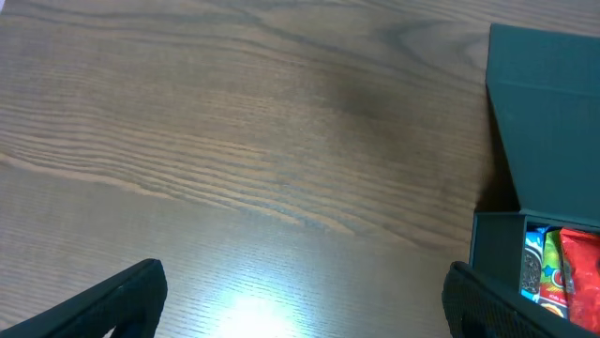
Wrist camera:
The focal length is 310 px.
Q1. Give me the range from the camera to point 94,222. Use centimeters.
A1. 36.3 cm

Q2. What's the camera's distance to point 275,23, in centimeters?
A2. 39.4 cm

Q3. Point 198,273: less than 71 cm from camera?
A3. Yes

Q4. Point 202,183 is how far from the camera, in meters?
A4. 0.366 m

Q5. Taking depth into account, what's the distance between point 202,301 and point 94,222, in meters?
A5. 0.162 m

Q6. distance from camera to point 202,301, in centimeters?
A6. 34.7 cm

